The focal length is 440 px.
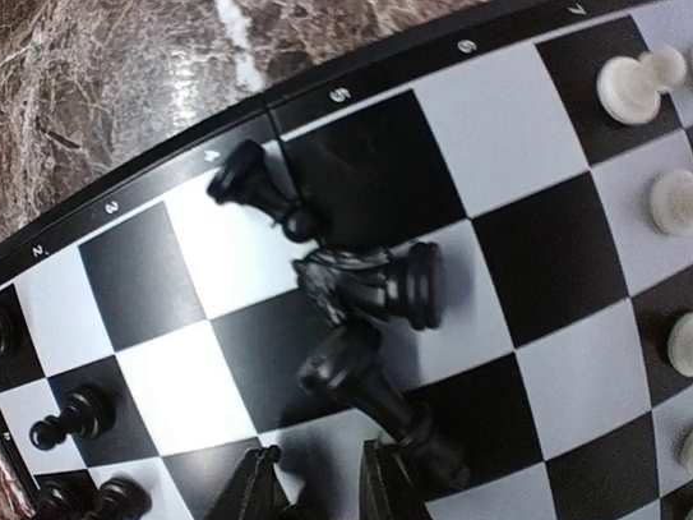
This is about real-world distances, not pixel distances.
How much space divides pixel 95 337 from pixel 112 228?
0.031m

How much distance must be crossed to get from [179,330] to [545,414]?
9.2 centimetres

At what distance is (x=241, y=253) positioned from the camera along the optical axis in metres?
0.099

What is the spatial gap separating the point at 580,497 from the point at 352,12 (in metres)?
0.144

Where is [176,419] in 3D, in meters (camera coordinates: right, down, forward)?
(-0.044, 0.043, 0.104)

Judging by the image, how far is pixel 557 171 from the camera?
0.089 meters

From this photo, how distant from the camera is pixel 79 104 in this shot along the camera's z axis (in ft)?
0.389

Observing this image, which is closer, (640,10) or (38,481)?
(640,10)

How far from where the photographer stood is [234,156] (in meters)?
0.084

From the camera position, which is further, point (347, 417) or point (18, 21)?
point (18, 21)

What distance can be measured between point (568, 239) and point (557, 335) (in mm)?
22

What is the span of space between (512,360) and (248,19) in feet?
0.374

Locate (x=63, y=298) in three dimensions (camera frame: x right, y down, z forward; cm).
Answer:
(-8.0, 1.2, 10.6)

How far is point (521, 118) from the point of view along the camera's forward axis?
8.9cm

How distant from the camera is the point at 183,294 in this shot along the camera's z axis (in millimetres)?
101

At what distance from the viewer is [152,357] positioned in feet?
0.340

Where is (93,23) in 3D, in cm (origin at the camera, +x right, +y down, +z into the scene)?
(-8.5, -8.0, 11.6)

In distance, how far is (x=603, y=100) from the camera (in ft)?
0.279

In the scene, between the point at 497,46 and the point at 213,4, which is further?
the point at 213,4

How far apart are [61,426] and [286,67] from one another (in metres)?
0.114

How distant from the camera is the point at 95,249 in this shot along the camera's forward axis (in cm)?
10.4
